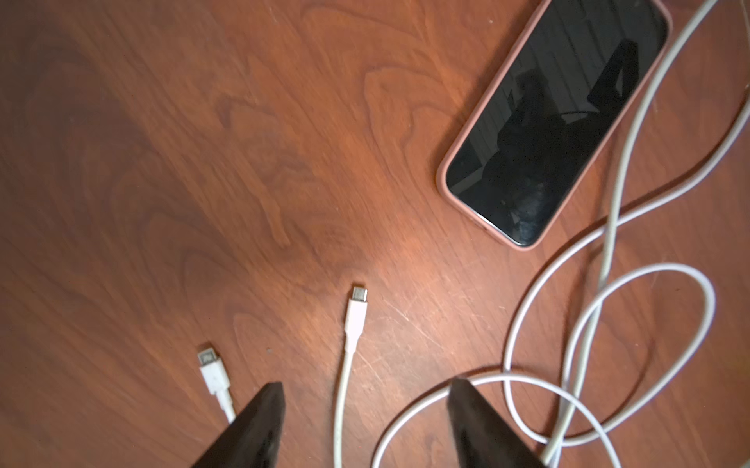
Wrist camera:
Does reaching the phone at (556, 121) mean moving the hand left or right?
Right.

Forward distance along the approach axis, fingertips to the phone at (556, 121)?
0.107 m.

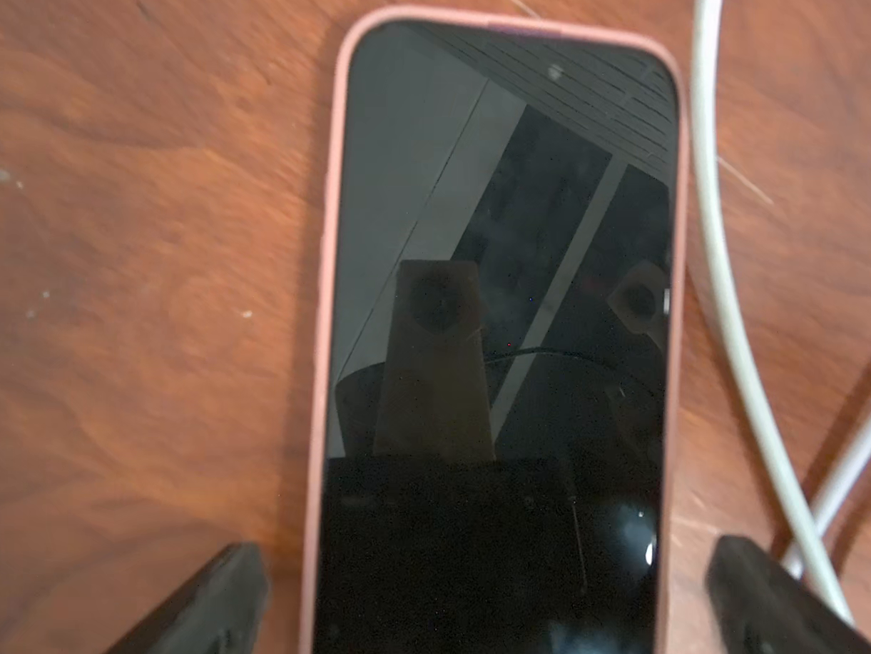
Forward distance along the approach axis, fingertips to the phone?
0.031 m.

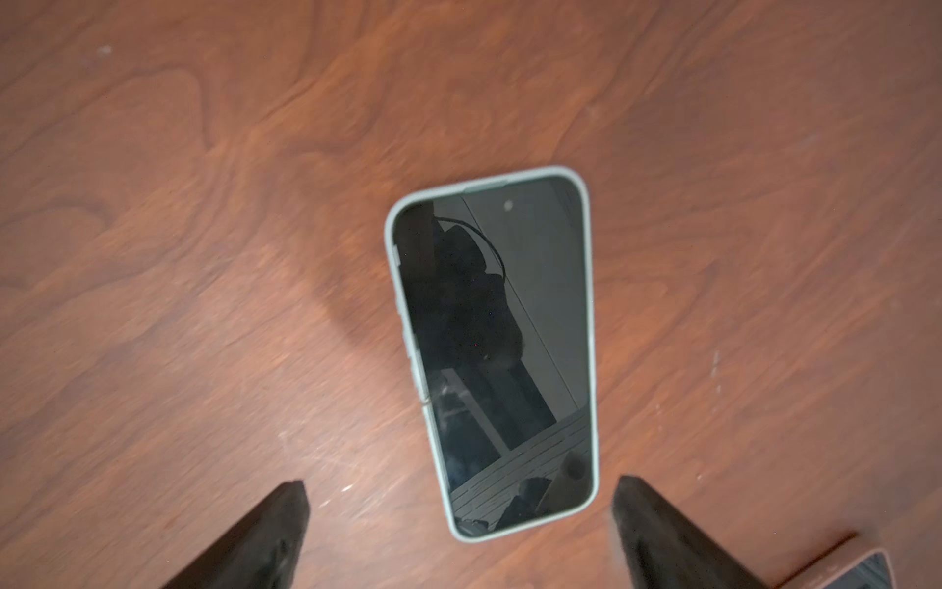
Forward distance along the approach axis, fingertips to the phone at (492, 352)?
0.050 m.

